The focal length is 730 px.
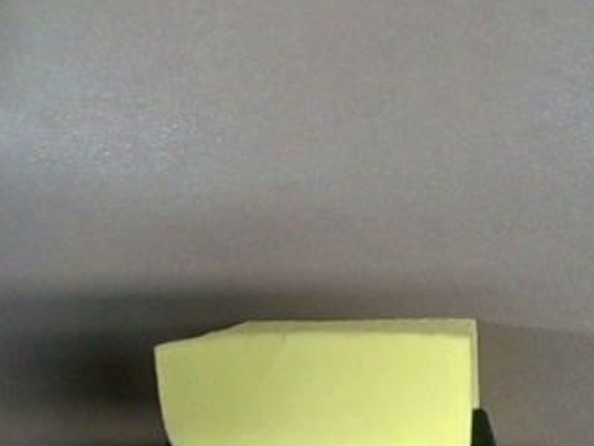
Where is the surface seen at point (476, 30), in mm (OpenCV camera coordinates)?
(47, -50, 182)

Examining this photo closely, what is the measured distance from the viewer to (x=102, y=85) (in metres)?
0.210

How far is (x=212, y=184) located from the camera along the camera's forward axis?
19.9 cm

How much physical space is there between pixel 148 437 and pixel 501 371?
0.095 meters

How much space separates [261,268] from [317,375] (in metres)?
0.067

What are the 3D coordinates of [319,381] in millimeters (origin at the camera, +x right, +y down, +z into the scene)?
(4, 28, 130)

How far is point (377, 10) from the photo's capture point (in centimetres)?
18.9

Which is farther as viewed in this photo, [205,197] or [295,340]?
[205,197]

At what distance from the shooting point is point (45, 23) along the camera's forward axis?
21.6cm

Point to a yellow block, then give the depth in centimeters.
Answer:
(319,405), 13.0 centimeters

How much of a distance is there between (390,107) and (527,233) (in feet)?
0.156

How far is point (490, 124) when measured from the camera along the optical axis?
0.591ft

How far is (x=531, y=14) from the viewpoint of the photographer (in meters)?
0.178

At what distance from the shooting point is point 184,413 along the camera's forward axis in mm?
138

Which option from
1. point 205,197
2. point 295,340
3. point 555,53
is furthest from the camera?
point 205,197

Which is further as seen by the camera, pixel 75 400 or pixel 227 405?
pixel 75 400

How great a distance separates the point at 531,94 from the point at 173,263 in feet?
0.343

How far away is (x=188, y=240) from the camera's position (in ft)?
0.656
